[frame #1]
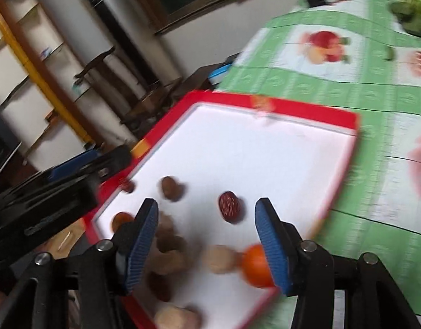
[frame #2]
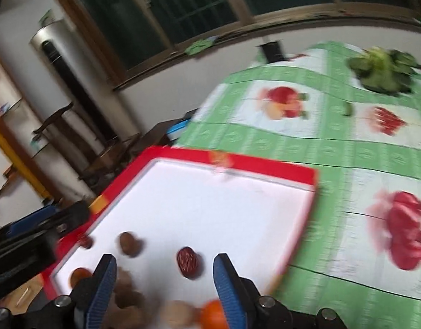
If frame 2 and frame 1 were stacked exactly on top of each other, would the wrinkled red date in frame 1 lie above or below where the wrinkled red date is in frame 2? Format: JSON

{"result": "above"}

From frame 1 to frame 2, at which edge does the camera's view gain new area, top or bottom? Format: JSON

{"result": "top"}

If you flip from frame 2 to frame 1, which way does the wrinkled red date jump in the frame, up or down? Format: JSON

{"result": "up"}

